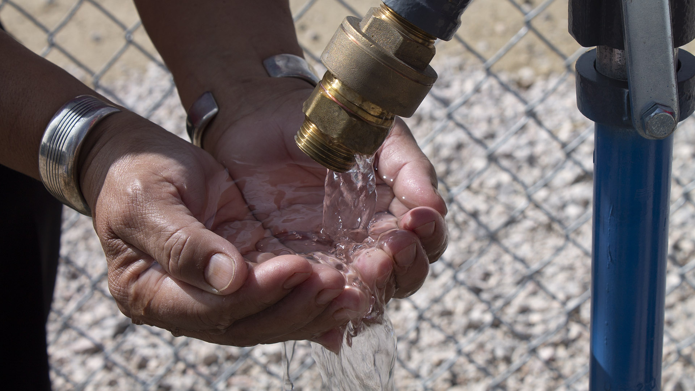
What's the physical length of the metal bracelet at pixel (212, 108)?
6.8 cm.
